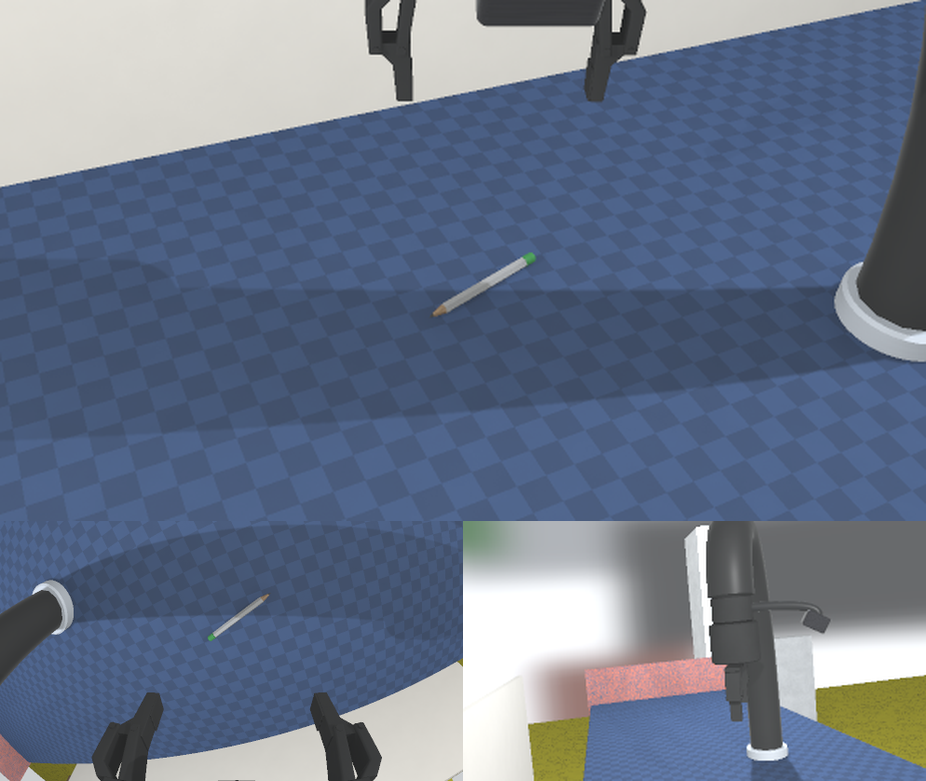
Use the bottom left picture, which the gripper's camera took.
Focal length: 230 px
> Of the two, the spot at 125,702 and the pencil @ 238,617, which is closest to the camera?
pencil @ 238,617
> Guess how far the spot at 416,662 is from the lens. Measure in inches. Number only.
12.9
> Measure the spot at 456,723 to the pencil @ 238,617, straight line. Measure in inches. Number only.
27.2
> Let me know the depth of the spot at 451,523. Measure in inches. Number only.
7.7
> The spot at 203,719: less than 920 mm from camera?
Yes
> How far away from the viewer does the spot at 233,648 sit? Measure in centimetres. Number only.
32.7
